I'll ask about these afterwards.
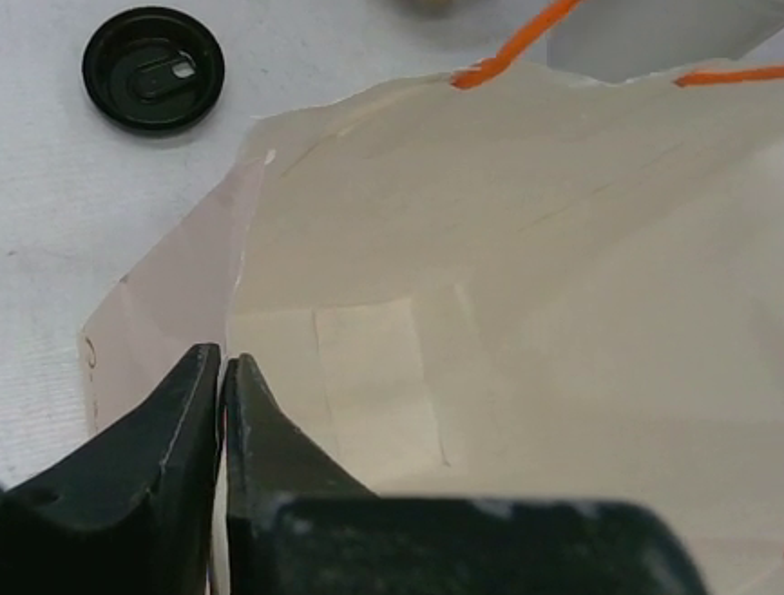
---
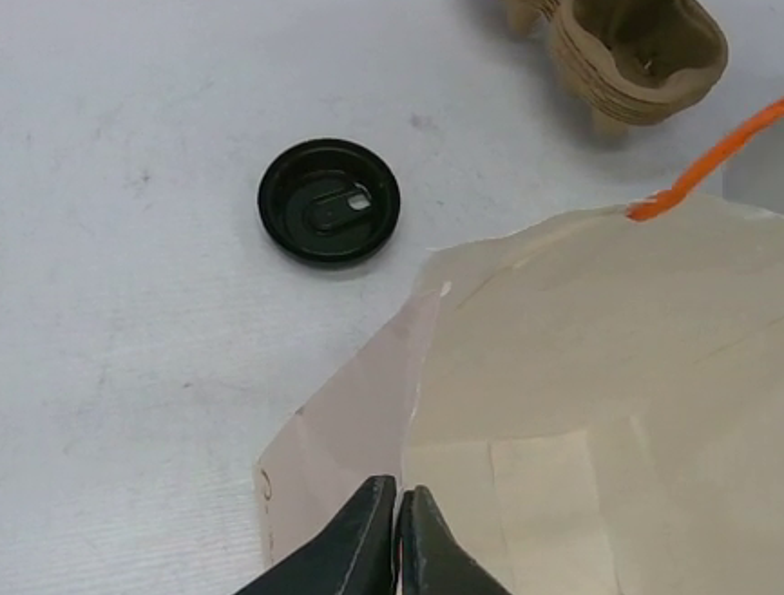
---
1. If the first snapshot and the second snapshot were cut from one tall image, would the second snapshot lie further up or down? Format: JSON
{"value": "up"}
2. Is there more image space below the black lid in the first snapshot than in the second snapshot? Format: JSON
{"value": "yes"}
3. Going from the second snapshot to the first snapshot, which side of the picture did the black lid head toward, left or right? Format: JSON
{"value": "left"}
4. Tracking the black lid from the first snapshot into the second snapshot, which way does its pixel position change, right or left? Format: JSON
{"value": "right"}
